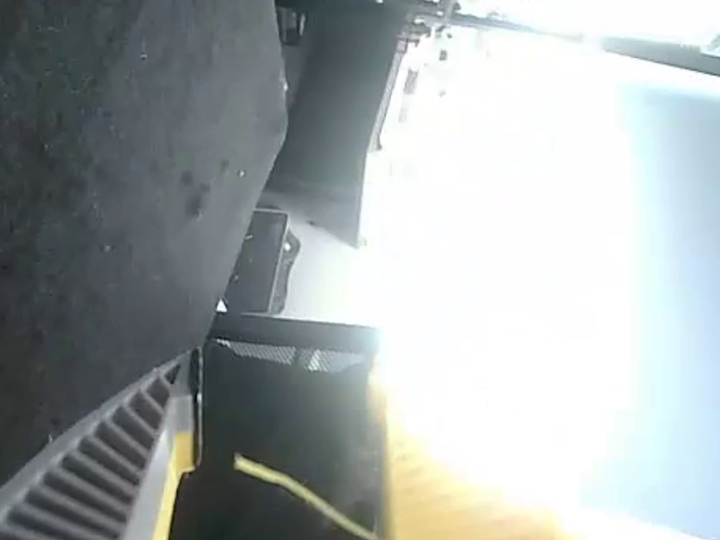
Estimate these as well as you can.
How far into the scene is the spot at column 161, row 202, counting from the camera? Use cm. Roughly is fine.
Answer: I'd say 37cm.
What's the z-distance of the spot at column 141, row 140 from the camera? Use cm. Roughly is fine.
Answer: Roughly 34cm from the viewpoint.
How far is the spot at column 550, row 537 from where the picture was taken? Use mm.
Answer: The spot at column 550, row 537 sits about 89mm away.
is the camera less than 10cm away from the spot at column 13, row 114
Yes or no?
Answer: no
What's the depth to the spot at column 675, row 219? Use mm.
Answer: About 1782mm.
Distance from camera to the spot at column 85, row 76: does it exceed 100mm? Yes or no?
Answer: yes
